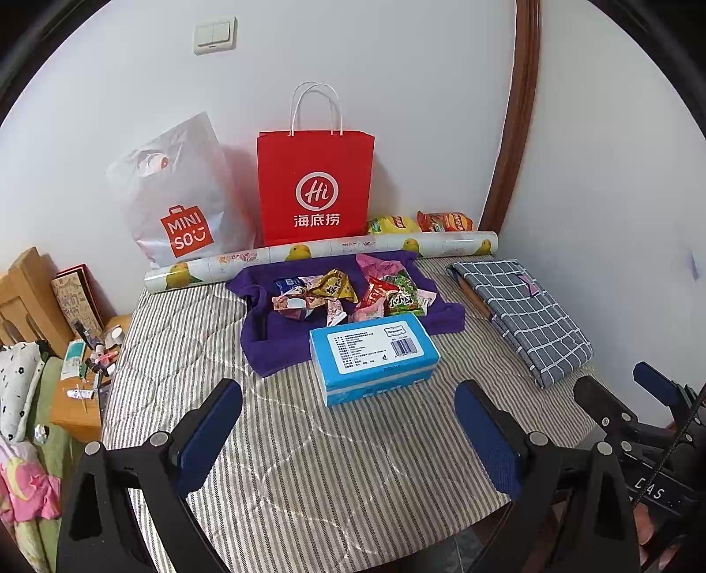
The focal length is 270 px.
Operator: Depth reading at point [288, 355]? A rough figure will do.
Robot: approx. 367mm
Operator: Out of point [456, 284] and point [237, 306], which is closer in?
Robot: point [237, 306]
Operator: How far does point [549, 398] lie from the point of view of this shot? A rough figure will do.
Robot: approx. 347mm
